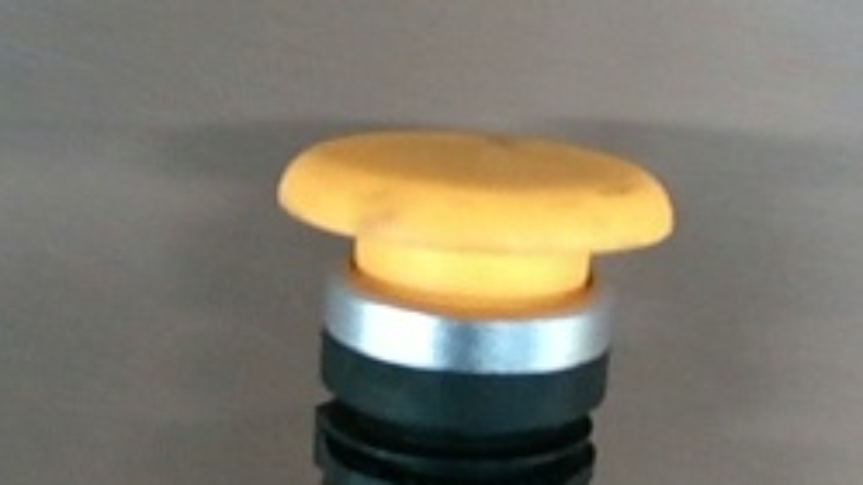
(1) How long do you think the yellow-capped button is?
Solution: 1.4 inches
(2) For this image, determine the depth of the yellow-capped button.
Solution: 5.0 inches
